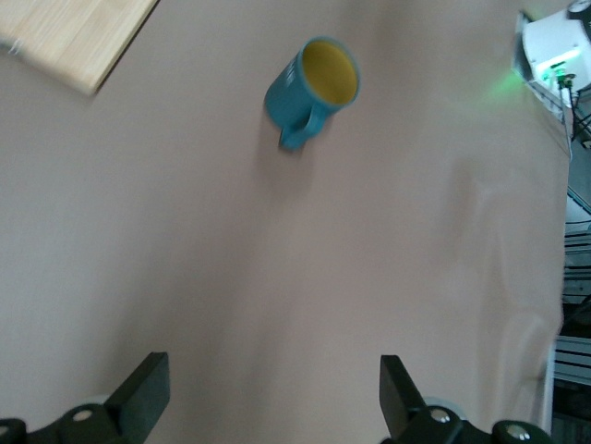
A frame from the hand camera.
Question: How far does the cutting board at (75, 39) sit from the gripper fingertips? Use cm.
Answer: approx. 36.4 cm

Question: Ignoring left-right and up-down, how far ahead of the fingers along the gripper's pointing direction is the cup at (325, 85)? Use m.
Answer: approx. 0.300 m

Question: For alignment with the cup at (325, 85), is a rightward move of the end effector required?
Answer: yes

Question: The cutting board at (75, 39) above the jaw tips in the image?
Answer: yes

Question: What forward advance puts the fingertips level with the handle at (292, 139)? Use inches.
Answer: approx. 10.9 in

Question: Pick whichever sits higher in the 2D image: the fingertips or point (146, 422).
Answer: the fingertips

